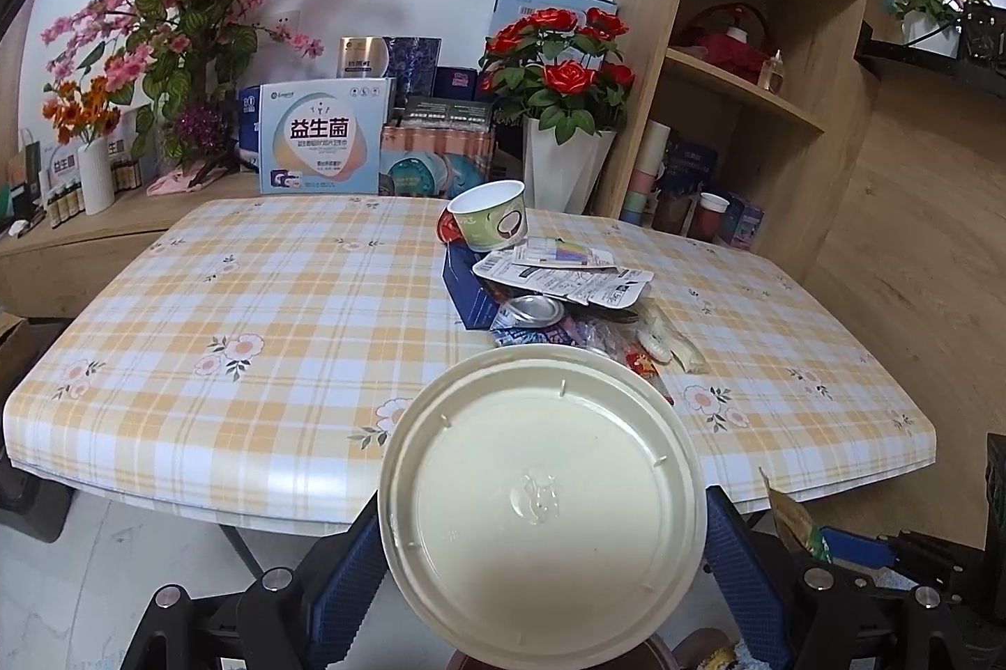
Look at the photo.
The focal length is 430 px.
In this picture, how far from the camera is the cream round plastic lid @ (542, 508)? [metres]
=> Roughly 0.11 metres.
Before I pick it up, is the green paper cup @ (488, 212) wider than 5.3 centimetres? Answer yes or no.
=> Yes.
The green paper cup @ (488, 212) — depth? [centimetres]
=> It's roughly 41 centimetres from the lens.
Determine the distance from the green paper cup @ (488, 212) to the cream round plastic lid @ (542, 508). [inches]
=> Approximately 14 inches.
